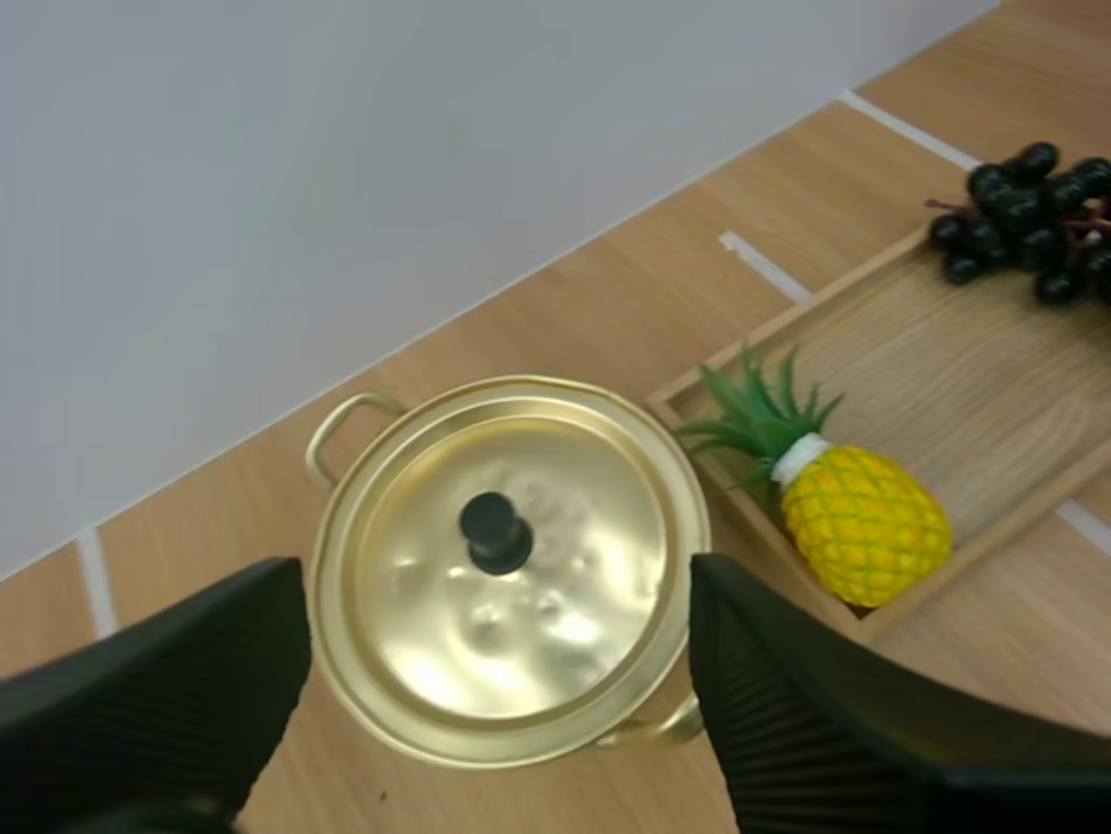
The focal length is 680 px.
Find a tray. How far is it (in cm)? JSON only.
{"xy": [974, 383], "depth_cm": 36.0}
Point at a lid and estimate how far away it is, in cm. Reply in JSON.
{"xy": [499, 589], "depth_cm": 27.2}
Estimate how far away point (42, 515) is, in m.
0.394
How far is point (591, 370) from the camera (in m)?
0.419
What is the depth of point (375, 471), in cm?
31.5
